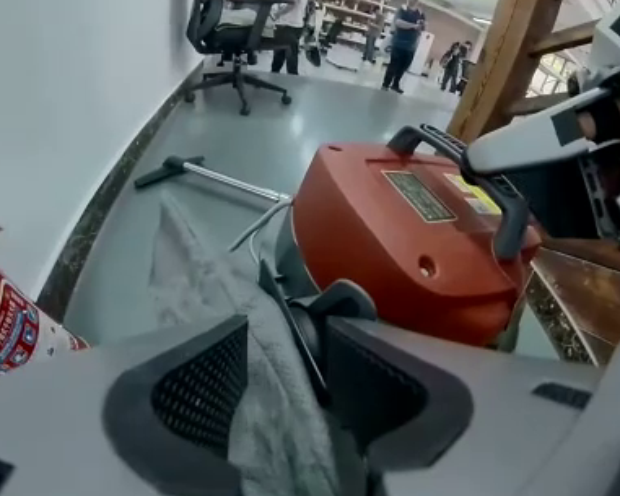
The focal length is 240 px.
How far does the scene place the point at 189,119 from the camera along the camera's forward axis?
1.053 metres

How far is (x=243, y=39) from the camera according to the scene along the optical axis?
0.933m

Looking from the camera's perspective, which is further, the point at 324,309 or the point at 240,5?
the point at 240,5

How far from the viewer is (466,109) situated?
74.6 centimetres

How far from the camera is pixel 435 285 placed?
0.125m

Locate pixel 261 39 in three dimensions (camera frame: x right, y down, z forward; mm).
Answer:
(-236, -1067, 963)

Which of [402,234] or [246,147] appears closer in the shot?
[402,234]

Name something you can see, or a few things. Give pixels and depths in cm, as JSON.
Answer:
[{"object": "red vacuum", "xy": [401, 244], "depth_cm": 13.5}, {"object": "floor", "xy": [303, 122], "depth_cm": 129.2}]

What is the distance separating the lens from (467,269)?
0.458 feet

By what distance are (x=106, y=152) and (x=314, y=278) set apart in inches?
29.52

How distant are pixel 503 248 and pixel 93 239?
2.569 ft

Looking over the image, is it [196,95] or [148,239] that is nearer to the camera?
[148,239]

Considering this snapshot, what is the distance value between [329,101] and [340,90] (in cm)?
52.5

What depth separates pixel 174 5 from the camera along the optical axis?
74.7 centimetres

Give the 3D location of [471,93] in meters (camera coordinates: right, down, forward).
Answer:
(0.606, -0.533, 0.702)

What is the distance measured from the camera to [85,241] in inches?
18.48

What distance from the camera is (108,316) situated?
0.431 m

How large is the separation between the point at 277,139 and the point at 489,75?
0.922m
